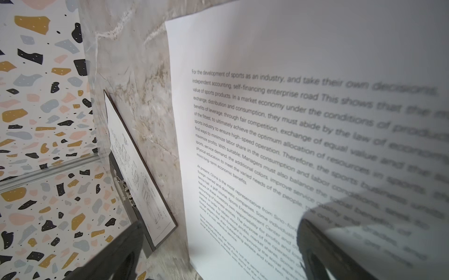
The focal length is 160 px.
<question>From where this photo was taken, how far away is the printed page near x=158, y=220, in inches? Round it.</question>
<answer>12</answer>
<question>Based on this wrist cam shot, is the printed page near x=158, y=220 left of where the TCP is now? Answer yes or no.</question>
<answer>Yes.</answer>
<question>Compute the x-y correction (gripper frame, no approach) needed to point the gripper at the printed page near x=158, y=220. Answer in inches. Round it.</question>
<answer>5 left, then 7 down</answer>
